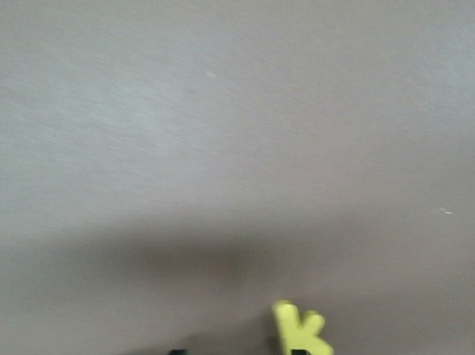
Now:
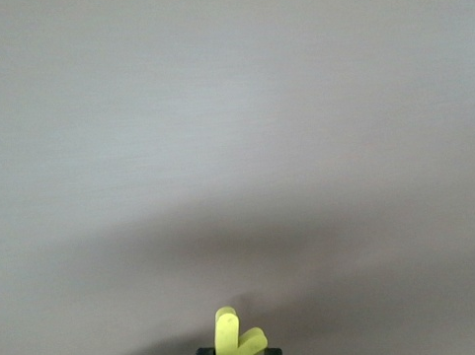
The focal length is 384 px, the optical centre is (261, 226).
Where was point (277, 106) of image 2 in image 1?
[225, 64]
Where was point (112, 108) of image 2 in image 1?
[37, 35]
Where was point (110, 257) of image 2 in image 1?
[16, 205]
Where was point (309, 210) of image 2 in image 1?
[249, 179]
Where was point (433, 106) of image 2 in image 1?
[384, 90]
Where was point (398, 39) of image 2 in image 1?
[356, 17]
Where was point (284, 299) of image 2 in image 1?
[213, 272]
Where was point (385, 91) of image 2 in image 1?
[339, 67]
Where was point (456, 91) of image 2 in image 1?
[408, 79]
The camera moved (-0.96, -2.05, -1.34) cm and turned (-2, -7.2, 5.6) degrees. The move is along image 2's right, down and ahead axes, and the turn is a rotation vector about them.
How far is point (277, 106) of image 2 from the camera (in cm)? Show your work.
Same point in image 1: (225, 64)
Lens distortion: small
With the camera's turn undone = (225, 64) rotated by (2, 7.2, -5.6) degrees = (257, 51)
Shift in y = 51 - 106 = -55 px
Pixels from centre = 51 - 226 = -175 px
Depth = (focal length · move down - pixels from centre · move ahead) / shift = (384 · (-2.05) - (-175) · (-1.34)) / (-55) = (-787.2 - 234.5) / (-55) = -1021.7 / (-55) = 18.6 cm
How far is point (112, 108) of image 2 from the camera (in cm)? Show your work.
Same point in image 1: (37, 35)
Lens distortion: small
With the camera's turn undone = (37, 35) rotated by (2, 7.2, -5.6) degrees = (78, 51)
Shift in y = 51 - 108 = -57 px
Pixels from centre = 51 - 226 = -175 px
Depth = (focal length · move down - pixels from centre · move ahead) / shift = (384 · (-2.05) - (-175) · (-1.34)) / (-57) = (-787.2 - 234.5) / (-57) = -1021.7 / (-57) = 17.9 cm
